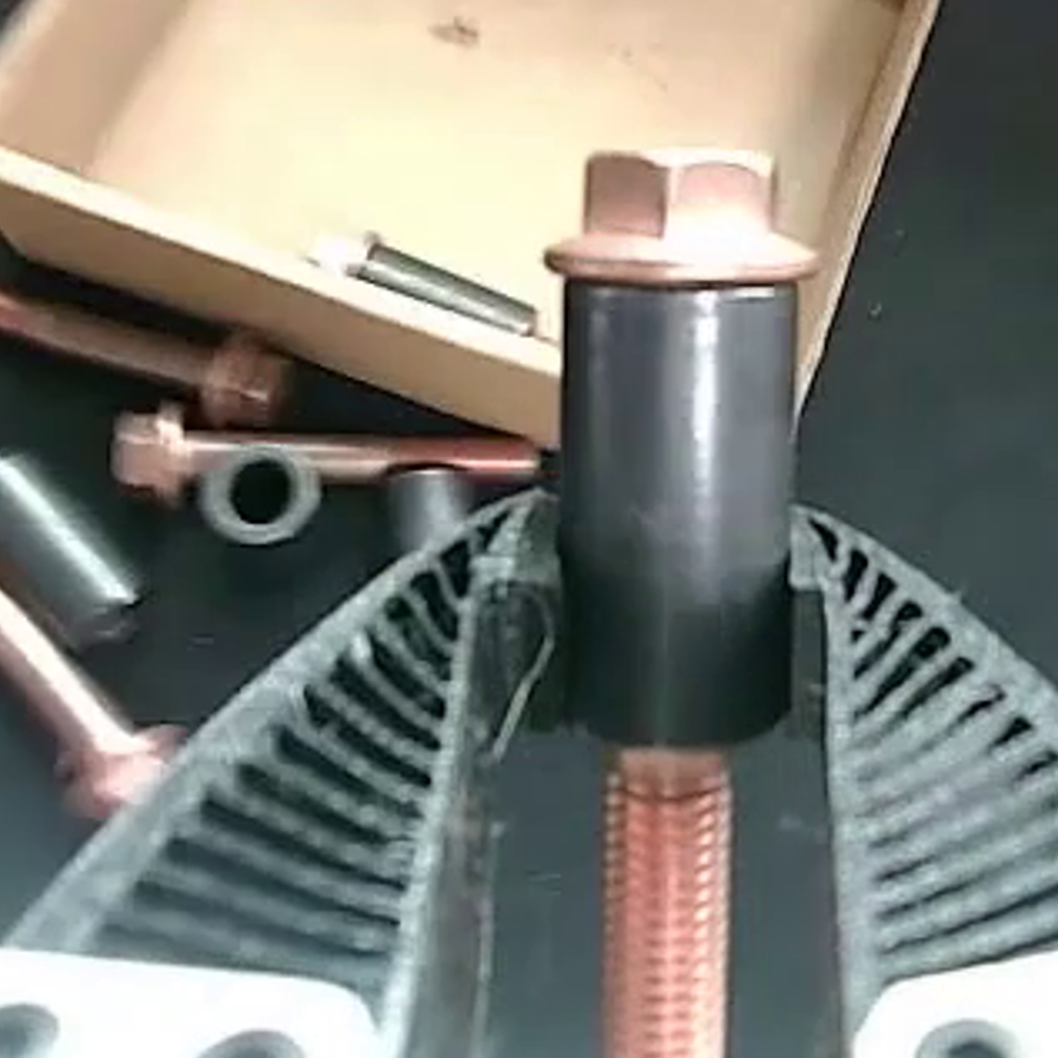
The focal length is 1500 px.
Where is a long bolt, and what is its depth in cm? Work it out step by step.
Pixel: (161, 452)
Edge pixels: (115, 452), (539, 452)
Span in pixels = 539 - 115 = 424 px
Real span ≈ 7.6 cm
Depth = focal length × real span / span in pixels = 1500 × 7.6 / 424 = 26.9 cm
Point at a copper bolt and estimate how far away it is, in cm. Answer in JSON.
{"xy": [235, 378], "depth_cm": 28.2}
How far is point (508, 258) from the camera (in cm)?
31.6
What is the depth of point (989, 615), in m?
0.305
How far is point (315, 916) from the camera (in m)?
0.085
